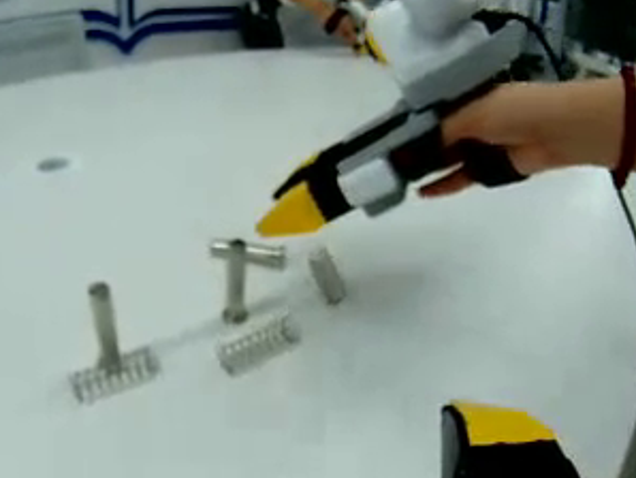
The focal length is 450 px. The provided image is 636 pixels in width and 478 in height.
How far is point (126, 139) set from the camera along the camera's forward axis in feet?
1.816

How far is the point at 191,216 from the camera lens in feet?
1.316

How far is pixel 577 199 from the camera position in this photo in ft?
1.818

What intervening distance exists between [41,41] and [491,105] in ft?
3.497

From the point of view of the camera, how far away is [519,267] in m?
0.391

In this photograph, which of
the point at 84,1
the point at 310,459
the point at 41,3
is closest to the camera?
the point at 310,459

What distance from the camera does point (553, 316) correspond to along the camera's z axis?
1.092 feet

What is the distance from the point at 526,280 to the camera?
0.374 meters

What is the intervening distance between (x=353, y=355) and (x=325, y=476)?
9.0 cm

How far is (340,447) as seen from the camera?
22.0cm

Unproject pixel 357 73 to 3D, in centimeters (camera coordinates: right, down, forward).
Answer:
(11.6, -41.8, 111.5)

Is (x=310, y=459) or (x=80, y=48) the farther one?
(x=80, y=48)

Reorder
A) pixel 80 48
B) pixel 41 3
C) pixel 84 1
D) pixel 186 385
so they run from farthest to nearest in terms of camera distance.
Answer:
pixel 84 1, pixel 41 3, pixel 80 48, pixel 186 385

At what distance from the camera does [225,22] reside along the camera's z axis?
2.444 m

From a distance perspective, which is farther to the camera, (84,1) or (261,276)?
(84,1)

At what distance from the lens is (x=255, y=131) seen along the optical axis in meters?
0.623

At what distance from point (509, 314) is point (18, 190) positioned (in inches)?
18.89

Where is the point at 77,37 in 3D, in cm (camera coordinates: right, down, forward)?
(-57.9, -50.8, 93.3)

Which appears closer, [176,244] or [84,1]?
[176,244]

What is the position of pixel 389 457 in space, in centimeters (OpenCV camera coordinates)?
(4.3, 11.3, 21.7)

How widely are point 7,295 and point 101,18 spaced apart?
2.156 meters

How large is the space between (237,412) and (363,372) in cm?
8.1

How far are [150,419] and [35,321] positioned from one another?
0.114 metres
